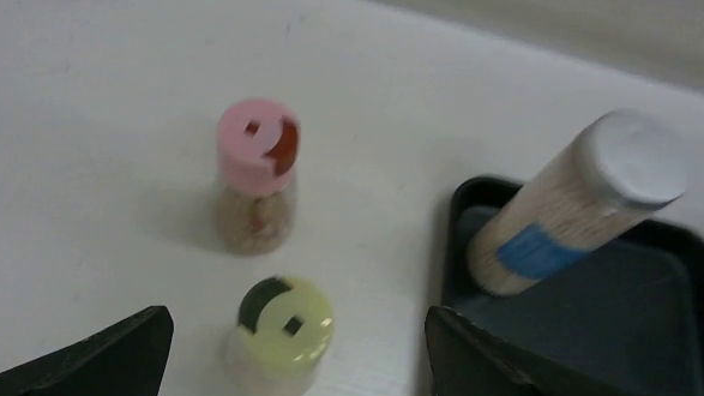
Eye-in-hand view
**Question:** How much more must the gripper move forward for its fingers to be level with the pink-capped jar at pixel <257, 173>?
**Answer:** Estimated 124mm.

**Question:** Estimate depth: the yellow-capped jar at pixel <283, 331>.
**Answer:** 223mm, roughly.

**Question:** Which way is the pink-capped jar at pixel <257, 173>, left or right of the gripper jaws?
**Answer:** Confirmed: left.

